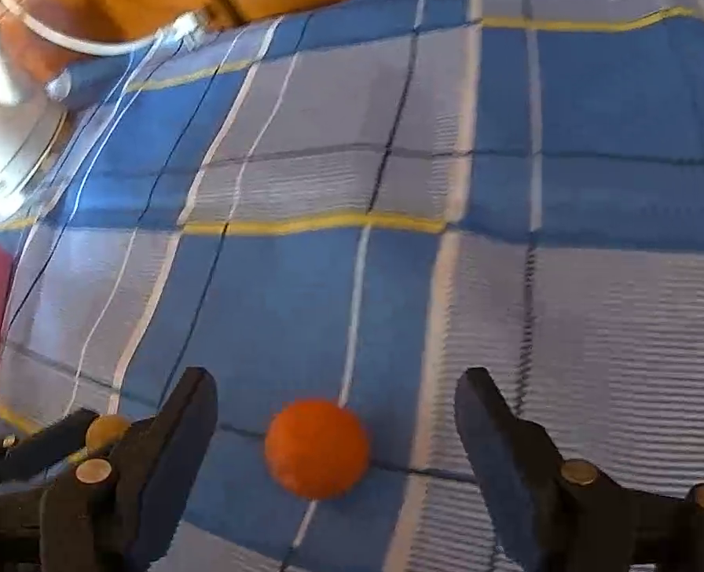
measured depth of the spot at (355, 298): 21.5 centimeters.
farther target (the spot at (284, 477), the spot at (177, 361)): The spot at (177, 361).
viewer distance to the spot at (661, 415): 14.9 centimeters.
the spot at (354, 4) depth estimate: 33.0 centimeters.
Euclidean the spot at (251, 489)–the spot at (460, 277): 12.7 centimeters.
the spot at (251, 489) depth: 19.4 centimeters.
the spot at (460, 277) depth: 19.6 centimeters.
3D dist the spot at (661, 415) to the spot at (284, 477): 14.2 centimeters.
